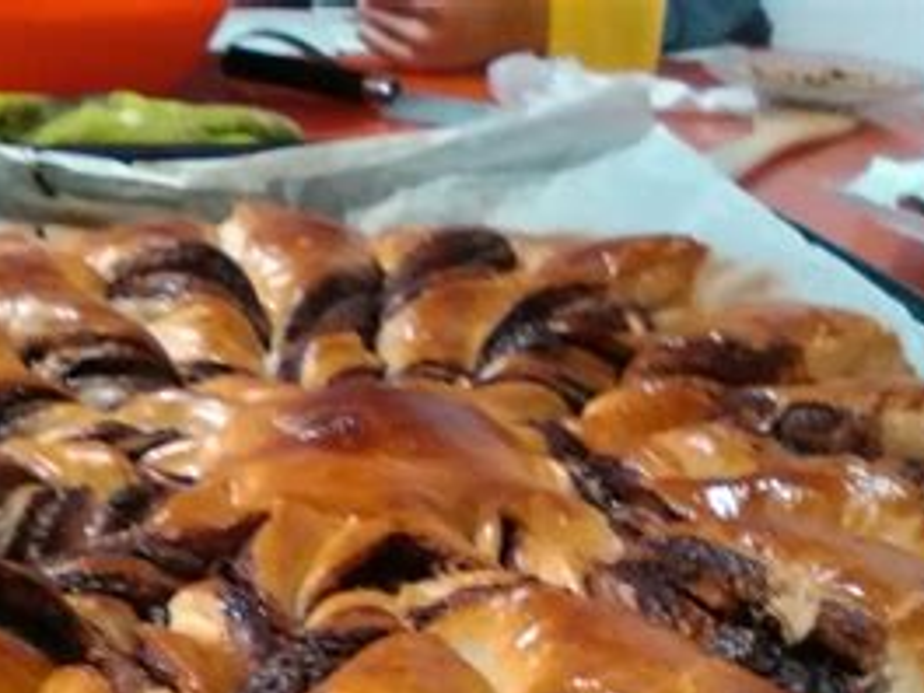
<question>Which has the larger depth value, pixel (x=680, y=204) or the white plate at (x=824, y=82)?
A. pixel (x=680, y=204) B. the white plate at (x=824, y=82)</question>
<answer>B</answer>
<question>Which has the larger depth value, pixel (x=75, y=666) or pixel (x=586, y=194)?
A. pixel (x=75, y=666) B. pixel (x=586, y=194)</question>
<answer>B</answer>
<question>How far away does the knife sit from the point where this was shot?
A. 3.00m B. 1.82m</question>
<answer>B</answer>
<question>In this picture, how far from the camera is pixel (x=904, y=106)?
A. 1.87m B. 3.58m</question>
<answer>A</answer>
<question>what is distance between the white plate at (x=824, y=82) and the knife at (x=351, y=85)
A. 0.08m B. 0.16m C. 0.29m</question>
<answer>C</answer>
